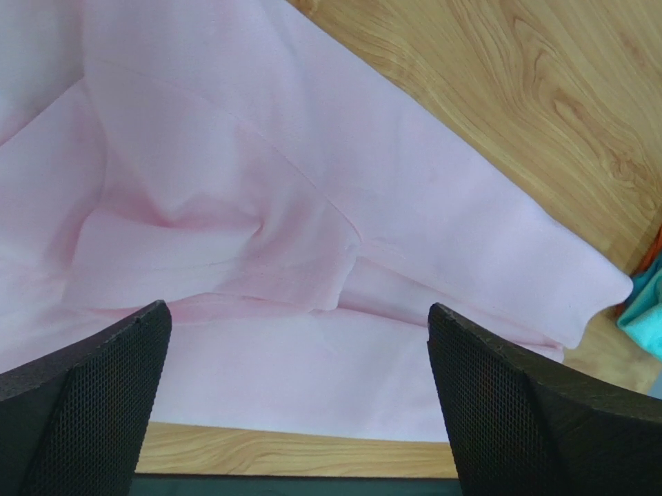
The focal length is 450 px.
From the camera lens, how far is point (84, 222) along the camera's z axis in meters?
0.20

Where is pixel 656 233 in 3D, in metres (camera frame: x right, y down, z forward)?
(0.385, -0.017, 0.555)

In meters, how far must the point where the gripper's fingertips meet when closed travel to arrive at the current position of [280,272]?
0.11

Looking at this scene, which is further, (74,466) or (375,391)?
(375,391)

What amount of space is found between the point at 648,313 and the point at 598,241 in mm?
112

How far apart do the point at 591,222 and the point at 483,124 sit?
208mm

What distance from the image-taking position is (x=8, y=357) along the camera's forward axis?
20.8 centimetres

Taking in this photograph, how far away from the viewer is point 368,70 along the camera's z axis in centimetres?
26.9

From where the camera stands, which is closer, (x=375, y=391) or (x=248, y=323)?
(x=248, y=323)

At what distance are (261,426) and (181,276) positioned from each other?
0.15 m

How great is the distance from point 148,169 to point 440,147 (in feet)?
0.66

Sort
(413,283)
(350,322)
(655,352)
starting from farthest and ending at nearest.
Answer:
1. (655,352)
2. (413,283)
3. (350,322)

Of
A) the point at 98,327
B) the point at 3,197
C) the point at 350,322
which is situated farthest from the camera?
the point at 350,322

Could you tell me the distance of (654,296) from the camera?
528 millimetres

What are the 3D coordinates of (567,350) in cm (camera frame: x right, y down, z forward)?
(27.0, 11.8, 52.9)

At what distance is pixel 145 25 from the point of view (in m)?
0.19

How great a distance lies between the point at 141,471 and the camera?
27.0 centimetres

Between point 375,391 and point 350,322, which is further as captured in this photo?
point 375,391

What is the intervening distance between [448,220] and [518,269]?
0.12m

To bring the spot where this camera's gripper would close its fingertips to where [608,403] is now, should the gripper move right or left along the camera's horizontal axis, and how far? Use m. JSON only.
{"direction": "right", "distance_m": 0.053}

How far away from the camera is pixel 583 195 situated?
1.452ft

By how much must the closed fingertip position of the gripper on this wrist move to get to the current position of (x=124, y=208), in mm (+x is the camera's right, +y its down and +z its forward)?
(-89, -40, 62)

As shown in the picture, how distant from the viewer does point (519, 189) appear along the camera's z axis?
15.14 inches

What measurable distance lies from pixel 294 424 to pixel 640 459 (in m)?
0.30

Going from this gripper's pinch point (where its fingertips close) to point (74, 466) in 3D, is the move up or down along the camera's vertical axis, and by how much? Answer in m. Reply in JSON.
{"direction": "down", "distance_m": 0.021}

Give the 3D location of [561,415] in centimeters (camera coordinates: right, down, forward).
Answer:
(3.7, 2.7, 7.4)

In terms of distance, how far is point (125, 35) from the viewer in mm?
185
